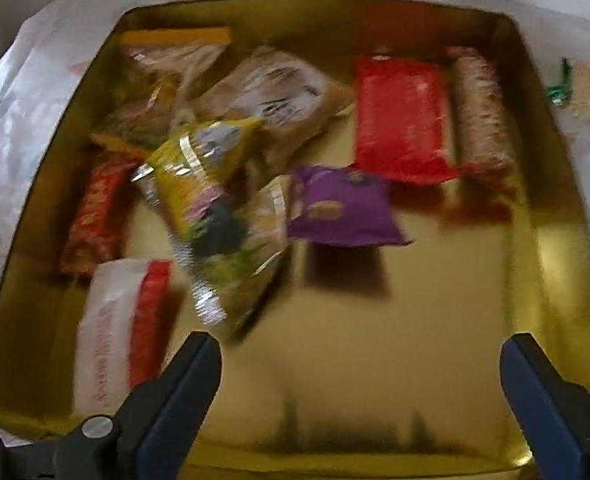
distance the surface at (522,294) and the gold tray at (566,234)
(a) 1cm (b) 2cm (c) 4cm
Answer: (c)
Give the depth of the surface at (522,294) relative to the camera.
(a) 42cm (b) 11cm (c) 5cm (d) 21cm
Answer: (d)
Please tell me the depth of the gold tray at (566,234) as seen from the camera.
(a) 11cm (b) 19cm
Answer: (b)
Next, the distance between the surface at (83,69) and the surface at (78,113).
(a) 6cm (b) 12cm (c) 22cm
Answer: (b)
